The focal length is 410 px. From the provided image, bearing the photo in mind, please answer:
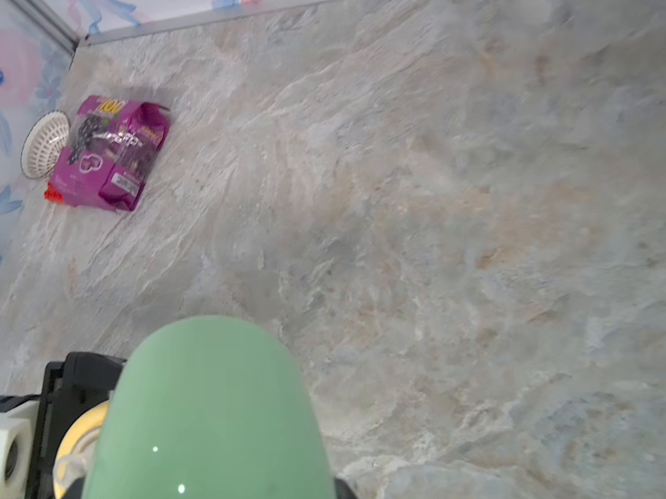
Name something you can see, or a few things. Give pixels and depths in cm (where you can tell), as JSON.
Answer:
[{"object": "cap", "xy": [208, 491], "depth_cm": 6.2}, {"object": "yellow collar", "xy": [80, 440]}]

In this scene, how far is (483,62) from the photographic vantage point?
18.43 inches

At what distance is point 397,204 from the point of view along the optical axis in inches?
17.58

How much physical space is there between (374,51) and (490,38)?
11.3 centimetres

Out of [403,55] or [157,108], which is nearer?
[403,55]

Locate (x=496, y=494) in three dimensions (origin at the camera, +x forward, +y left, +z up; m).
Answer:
(0.357, -0.119, -0.176)

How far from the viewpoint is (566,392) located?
36.8cm

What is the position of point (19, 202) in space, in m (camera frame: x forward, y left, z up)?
(0.695, 0.615, 0.092)

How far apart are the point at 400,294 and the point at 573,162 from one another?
0.562 ft

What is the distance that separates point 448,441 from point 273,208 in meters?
0.276

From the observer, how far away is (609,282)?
38.4 centimetres

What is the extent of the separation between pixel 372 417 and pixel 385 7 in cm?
42.6

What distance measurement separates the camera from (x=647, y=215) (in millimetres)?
392

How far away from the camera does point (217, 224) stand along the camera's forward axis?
0.500 meters

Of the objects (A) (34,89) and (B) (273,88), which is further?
(A) (34,89)

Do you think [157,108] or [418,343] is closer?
[418,343]

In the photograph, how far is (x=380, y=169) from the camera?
0.463 meters

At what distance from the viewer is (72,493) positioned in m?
0.072
